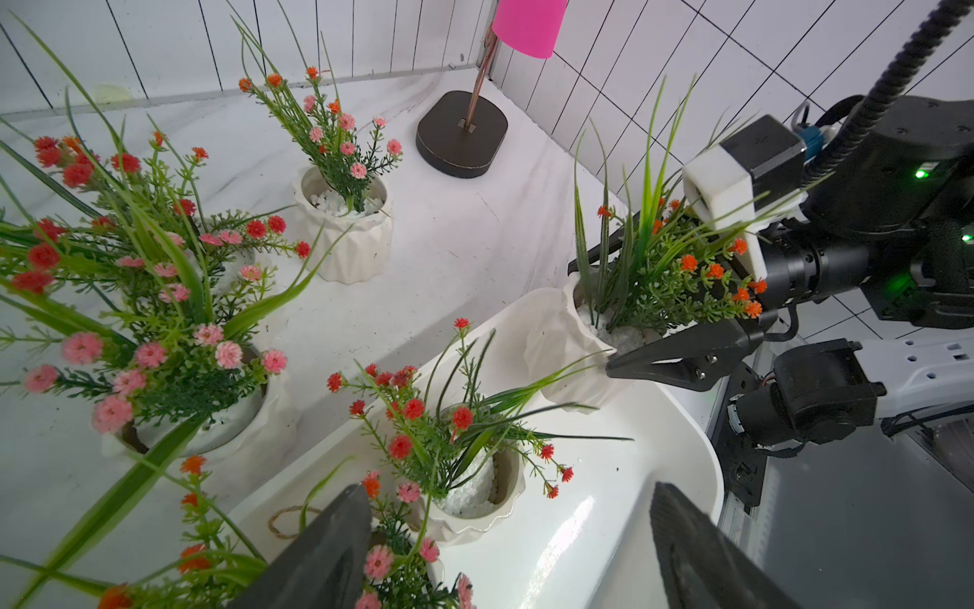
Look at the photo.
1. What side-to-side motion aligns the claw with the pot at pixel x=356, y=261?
I need to move sideways to line up with the pot at pixel x=356, y=261, and the move is 5.6 inches to the left.
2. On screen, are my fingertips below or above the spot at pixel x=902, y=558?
The fingertips appear above the spot at pixel x=902, y=558 in the photo.
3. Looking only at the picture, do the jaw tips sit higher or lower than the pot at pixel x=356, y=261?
In the picture, the jaw tips appear lower than the pot at pixel x=356, y=261.
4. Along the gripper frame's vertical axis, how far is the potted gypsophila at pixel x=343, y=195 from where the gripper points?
To line the gripper up with the potted gypsophila at pixel x=343, y=195 in its own frame, it must move 1.3 inches up.
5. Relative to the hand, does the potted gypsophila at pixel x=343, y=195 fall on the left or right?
Relative to the end effector, the potted gypsophila at pixel x=343, y=195 falls on the left.
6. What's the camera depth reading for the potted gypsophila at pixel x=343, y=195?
From the look of it, the potted gypsophila at pixel x=343, y=195 is 11.9 inches from the camera.
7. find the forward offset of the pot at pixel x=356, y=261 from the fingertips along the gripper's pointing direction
In the pointing direction, the distance still to close between the jaws and the pot at pixel x=356, y=261 is 10.0 inches.
